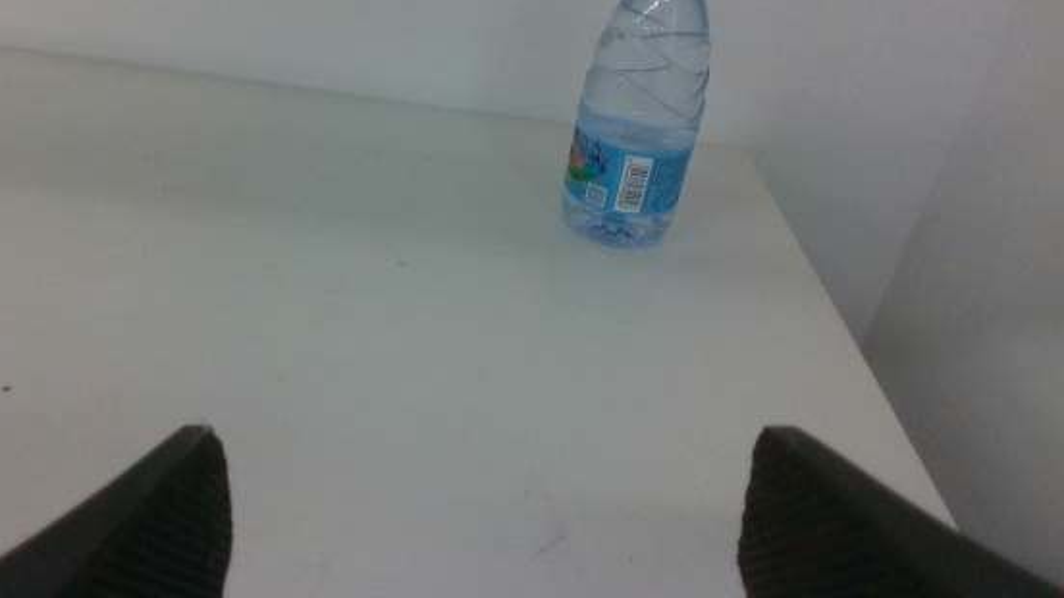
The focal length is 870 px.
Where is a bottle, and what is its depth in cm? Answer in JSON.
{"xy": [642, 99], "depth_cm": 44.8}
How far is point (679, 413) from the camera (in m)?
0.375
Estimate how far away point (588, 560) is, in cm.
30.1
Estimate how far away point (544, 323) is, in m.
0.421
